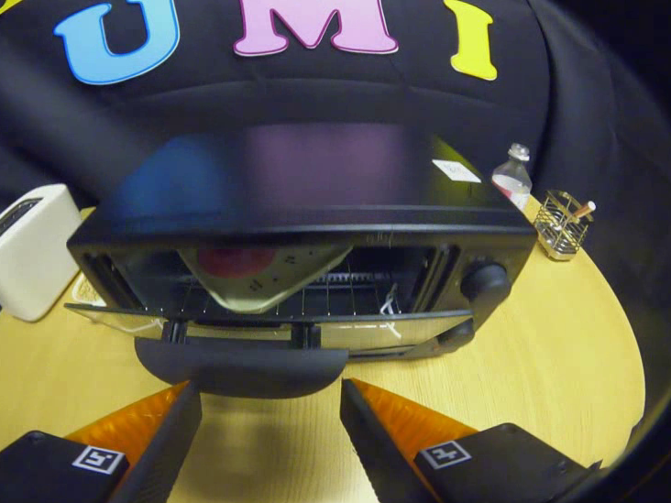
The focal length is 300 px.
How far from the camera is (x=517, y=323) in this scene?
31.5cm

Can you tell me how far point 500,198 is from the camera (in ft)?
0.643

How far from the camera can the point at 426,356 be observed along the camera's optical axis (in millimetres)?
281

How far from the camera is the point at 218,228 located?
147 mm

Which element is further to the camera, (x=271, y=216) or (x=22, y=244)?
(x=22, y=244)

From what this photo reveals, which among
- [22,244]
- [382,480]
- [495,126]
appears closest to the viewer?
[382,480]

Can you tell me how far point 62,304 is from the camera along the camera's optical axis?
31.3 cm

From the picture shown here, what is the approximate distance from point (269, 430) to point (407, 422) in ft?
0.575

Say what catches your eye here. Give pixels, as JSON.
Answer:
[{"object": "wire rack", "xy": [349, 293]}, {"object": "small clear bottle", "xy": [512, 176]}, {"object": "wire basket", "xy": [562, 224]}, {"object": "curved door handle", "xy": [239, 371]}]

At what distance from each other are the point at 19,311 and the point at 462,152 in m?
1.069

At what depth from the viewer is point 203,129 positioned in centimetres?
58.8

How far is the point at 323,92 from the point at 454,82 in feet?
1.178

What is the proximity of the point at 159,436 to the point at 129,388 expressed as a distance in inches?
9.22

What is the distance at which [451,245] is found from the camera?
164 mm

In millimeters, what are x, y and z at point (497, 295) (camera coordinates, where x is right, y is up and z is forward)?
(110, -31, 179)

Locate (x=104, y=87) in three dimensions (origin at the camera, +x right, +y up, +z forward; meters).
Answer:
(-0.488, 0.459, 0.434)

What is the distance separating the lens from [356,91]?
23.77 inches

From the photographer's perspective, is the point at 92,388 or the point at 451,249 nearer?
the point at 451,249
